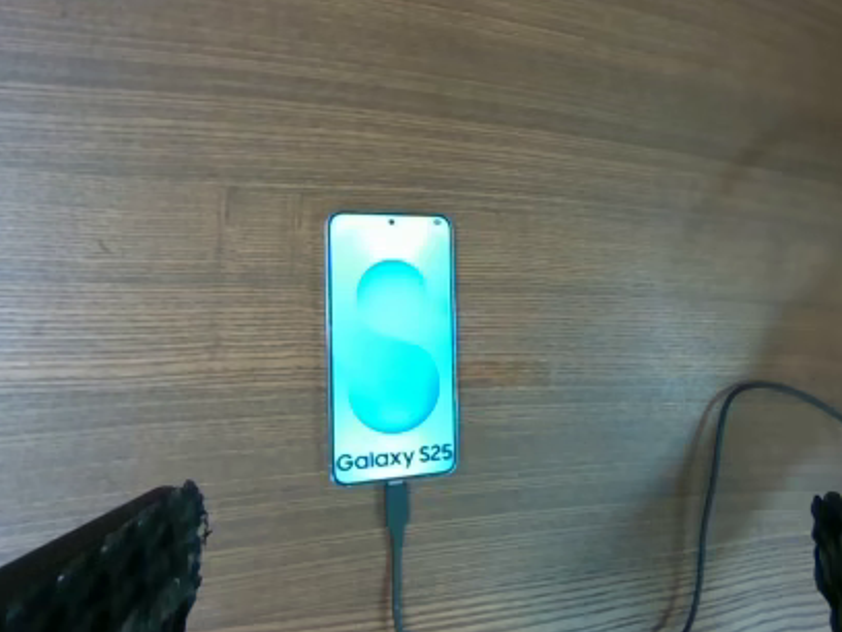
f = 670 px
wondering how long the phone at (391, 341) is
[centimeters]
Approx. 14.3 cm
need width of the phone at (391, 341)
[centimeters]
Approx. 6.9 cm
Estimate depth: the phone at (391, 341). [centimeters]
Approx. 36.7 cm
